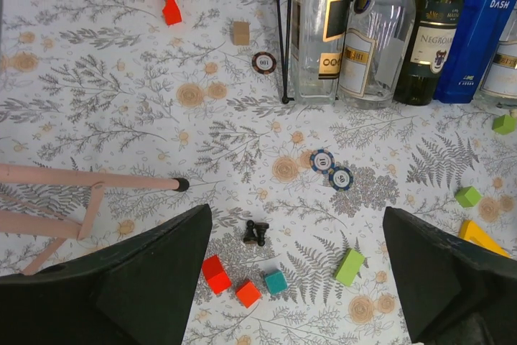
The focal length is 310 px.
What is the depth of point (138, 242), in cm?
9.6
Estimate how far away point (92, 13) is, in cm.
46.0
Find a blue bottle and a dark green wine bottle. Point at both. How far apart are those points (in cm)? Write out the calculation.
Blue bottle: at (485, 16), depth: about 44.0 cm
Dark green wine bottle: at (411, 82), depth: about 47.9 cm
Offset across the image: about 12.6 cm
Depth offset = 47.9 - 44.0 = 3.9 cm
Total distance = sqrt(offset across the image^2 + depth offset^2) = sqrt(12.6^2 + 3.9^2) = 13.2 cm
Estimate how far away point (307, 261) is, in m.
0.454
